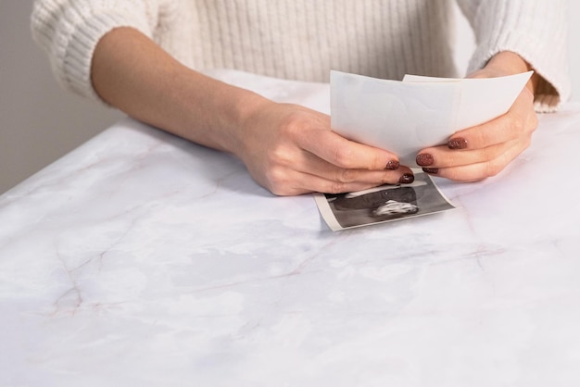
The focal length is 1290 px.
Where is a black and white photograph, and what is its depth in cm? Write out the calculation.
Location: (382, 203)
Opposite edges: (321, 212), (443, 195)
Size in pixels = √((443 - 321)² + (212 - 195)²) = 123 px
True size ≈ 8.3 cm
Depth = focal length × true size / size in pixels = 1290 × 8.3 / 123 = 87.0 cm
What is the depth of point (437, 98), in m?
0.84
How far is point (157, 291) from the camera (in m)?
0.79
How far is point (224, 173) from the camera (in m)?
0.95
